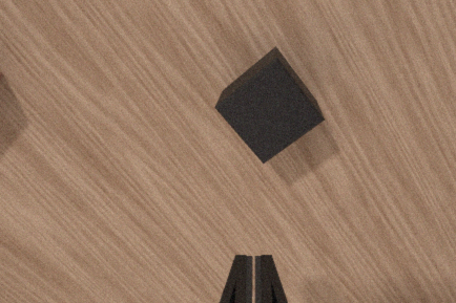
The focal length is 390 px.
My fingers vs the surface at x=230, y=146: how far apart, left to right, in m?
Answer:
I'd say 0.012 metres to the left.
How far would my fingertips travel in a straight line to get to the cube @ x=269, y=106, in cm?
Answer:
I'd put it at 6.6 centimetres.
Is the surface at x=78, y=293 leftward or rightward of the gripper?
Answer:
From what I can see, left.
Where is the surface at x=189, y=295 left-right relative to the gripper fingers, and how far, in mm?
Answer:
42 millimetres to the left, roughly.
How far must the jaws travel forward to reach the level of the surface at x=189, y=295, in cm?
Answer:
8.0 centimetres more.
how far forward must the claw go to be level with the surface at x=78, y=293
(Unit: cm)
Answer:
The surface at x=78, y=293 is 8.3 centimetres ahead.
